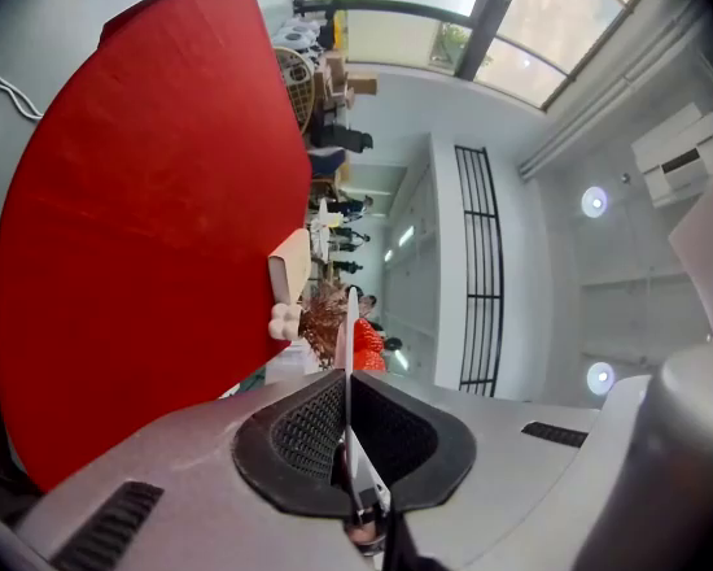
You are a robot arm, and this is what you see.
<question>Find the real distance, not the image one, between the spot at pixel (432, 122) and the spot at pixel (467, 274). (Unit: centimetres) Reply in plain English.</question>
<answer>Straight-line distance, the spot at pixel (432, 122) to the spot at pixel (467, 274): 291 centimetres.</answer>
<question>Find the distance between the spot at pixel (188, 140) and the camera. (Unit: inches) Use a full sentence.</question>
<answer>In this image, the depth of the spot at pixel (188, 140) is roughly 6 inches.</answer>
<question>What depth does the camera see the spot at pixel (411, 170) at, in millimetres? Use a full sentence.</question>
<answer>The camera is separated from the spot at pixel (411, 170) by 4414 millimetres.</answer>
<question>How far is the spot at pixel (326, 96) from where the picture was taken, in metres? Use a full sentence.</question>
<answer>From where the picture was taken, the spot at pixel (326, 96) is about 1.93 metres away.</answer>
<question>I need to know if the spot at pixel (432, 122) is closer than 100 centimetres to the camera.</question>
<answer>no</answer>
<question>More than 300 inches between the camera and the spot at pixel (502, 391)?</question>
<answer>no</answer>
